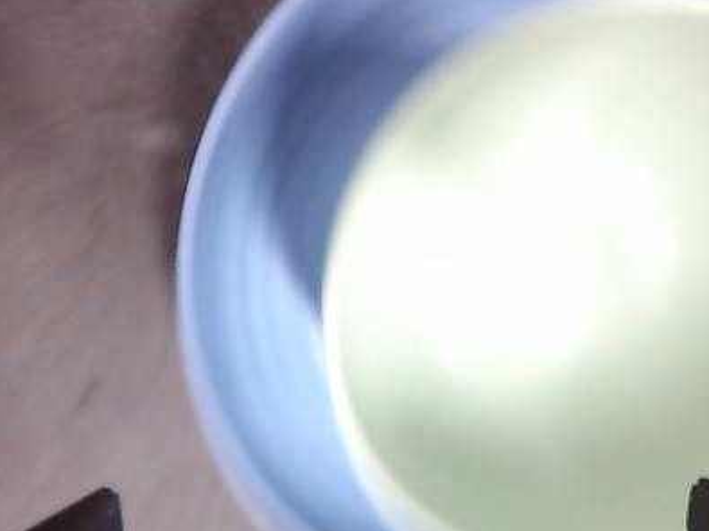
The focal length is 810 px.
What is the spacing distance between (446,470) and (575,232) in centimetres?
7.9

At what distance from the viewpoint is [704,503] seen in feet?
0.362

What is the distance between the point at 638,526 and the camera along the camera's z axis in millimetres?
195

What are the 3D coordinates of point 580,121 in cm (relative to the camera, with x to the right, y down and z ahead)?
(5.9, -3.7, 21.0)

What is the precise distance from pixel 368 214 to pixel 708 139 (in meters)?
0.090

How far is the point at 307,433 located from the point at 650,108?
0.122 m

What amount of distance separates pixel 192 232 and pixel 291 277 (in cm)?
3.1

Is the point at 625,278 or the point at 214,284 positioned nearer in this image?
the point at 214,284

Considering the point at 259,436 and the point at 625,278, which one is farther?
the point at 625,278

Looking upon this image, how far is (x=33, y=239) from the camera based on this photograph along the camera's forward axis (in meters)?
0.213

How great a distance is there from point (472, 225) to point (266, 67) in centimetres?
6.9

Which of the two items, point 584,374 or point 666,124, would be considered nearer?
point 666,124

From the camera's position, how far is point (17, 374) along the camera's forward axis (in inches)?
8.49

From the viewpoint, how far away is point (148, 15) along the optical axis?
0.690ft

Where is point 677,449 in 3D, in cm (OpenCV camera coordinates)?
(8.5, 4.9, 20.8)

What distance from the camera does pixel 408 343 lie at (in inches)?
8.24

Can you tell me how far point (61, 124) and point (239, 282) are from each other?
0.059m

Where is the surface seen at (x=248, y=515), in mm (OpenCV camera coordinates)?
(-30, 70, 228)

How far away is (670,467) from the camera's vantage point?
0.206 meters

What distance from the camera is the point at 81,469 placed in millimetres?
221

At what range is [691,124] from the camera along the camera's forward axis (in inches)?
7.92
